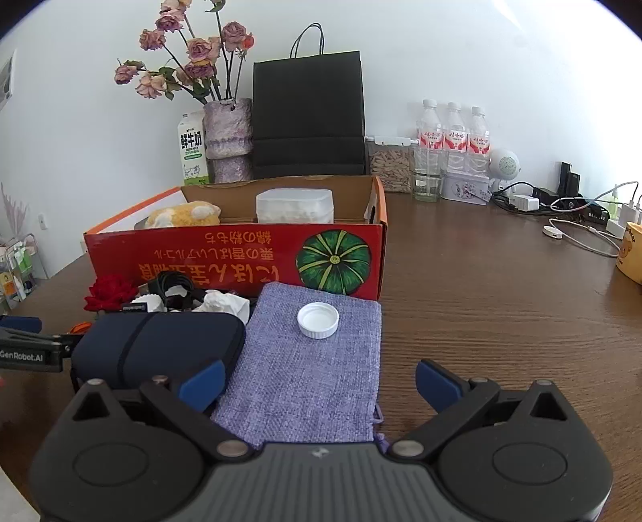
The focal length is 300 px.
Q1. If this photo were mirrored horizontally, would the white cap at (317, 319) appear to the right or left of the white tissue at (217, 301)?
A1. Left

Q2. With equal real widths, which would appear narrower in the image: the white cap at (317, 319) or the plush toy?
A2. The plush toy

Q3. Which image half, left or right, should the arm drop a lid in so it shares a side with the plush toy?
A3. Left

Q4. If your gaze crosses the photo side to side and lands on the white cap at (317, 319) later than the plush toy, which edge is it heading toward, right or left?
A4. Right

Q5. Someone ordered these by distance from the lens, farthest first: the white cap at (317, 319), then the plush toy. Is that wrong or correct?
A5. Wrong

